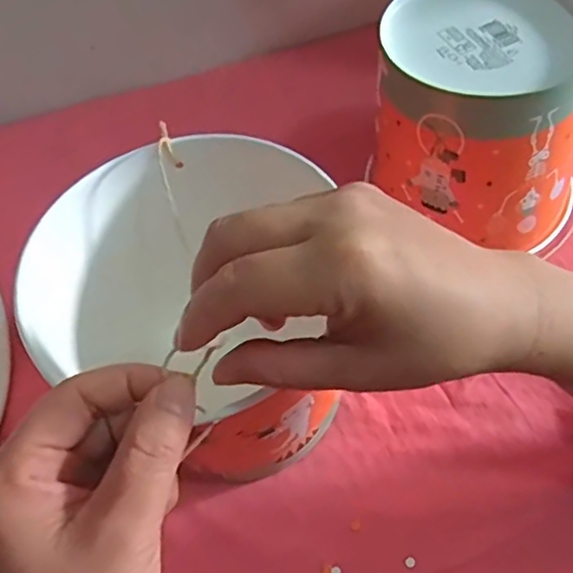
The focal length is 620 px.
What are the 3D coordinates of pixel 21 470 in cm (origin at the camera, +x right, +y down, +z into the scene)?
(-8.3, 5.8, 20.4)

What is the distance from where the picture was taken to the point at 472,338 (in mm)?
207

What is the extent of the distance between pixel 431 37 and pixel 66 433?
1.018ft

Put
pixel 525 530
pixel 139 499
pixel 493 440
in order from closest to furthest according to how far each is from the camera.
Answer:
pixel 139 499, pixel 525 530, pixel 493 440

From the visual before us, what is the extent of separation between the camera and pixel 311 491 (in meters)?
0.359

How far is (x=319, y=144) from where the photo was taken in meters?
0.572

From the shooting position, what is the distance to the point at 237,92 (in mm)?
634

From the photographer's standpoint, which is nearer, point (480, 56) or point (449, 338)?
point (449, 338)

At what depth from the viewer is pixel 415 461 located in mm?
360

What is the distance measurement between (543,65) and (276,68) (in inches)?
13.10

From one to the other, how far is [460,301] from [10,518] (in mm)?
157

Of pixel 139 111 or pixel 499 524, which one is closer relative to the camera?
pixel 499 524

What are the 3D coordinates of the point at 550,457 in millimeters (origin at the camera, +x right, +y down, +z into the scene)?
(155, 100, 350)

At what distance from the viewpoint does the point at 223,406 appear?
25.1cm

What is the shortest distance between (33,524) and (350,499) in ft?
0.654

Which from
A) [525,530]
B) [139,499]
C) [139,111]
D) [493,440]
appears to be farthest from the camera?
[139,111]

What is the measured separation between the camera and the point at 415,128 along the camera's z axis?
371 millimetres

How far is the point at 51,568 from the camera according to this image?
0.189m

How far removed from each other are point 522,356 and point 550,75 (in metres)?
0.204

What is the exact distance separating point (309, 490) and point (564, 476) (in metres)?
0.148

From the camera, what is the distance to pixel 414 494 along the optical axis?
0.348 m

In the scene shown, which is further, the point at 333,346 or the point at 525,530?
the point at 525,530

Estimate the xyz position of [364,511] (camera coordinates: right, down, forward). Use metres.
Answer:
(0.045, 0.127, 0.348)
